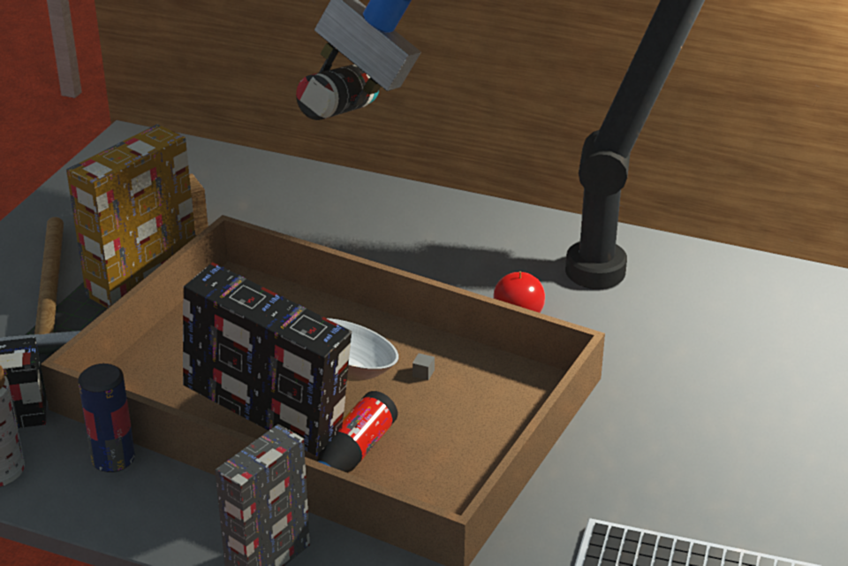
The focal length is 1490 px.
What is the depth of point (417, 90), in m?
2.290
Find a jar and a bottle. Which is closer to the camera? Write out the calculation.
Jar: pixel (332, 92), depth ≈ 200.4 cm
Bottle: pixel (359, 432), depth ≈ 180.5 cm
Comparison: 180.5 < 200.4
Closer to the camera: bottle
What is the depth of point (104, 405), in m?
1.753
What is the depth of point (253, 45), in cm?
235.8
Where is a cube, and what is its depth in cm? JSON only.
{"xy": [423, 366], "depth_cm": 195.1}
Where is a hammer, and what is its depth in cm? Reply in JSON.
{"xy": [49, 294], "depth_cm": 208.1}
